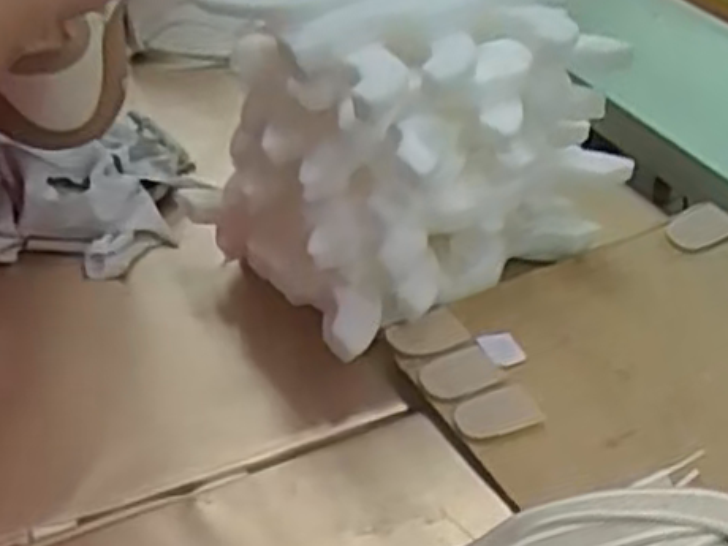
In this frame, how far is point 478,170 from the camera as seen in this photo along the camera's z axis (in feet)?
2.039

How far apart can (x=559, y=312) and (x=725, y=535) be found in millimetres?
189

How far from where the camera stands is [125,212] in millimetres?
739

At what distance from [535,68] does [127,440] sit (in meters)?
0.314

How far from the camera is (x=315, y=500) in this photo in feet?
1.754

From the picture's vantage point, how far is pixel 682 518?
49.0 centimetres

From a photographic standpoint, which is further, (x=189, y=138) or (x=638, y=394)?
(x=189, y=138)

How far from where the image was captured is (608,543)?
480mm

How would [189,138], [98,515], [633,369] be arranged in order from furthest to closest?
[189,138] > [633,369] > [98,515]

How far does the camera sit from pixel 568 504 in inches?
19.35

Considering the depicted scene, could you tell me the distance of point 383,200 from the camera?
1.918 ft

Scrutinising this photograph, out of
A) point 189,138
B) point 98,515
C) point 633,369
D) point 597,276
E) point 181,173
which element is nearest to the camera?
point 98,515

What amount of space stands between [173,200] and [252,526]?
29.8cm

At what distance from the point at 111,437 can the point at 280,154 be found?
0.192 metres

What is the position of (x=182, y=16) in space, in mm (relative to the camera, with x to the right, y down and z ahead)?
(-153, -218, 902)

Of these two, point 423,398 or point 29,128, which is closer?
point 423,398

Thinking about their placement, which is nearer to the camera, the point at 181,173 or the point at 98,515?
the point at 98,515

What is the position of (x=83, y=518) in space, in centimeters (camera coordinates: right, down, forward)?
(-14.0, 12.3, 53.8)

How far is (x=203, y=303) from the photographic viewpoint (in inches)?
27.33

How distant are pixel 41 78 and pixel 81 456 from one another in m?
0.245

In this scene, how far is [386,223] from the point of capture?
58.9 centimetres

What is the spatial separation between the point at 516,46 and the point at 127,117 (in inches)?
14.96

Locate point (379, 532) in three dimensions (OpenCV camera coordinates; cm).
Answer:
(0.8, 12.8, 51.7)
